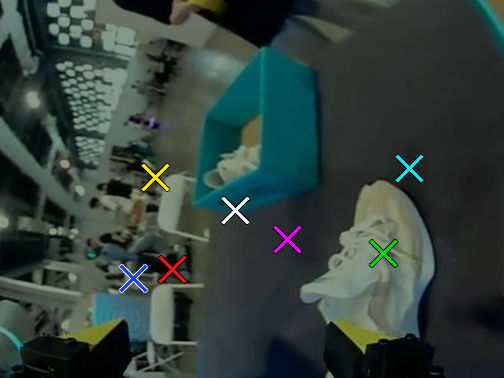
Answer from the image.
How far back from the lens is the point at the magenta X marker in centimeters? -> The range from the camera to the point at the magenta X marker is 58 cm.
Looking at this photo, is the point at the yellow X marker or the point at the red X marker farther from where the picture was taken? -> Depth comparison of the point at the yellow X marker and the point at the red X marker: the farther is the point at the yellow X marker.
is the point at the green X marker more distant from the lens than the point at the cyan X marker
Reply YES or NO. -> NO
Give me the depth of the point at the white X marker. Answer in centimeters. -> Looking through the camera, the point at the white X marker is about 78 cm away.
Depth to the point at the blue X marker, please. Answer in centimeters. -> The camera is separated from the point at the blue X marker by 398 cm.
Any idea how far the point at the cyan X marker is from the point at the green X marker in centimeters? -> Going straight from the point at the cyan X marker to the point at the green X marker covers 15 cm.
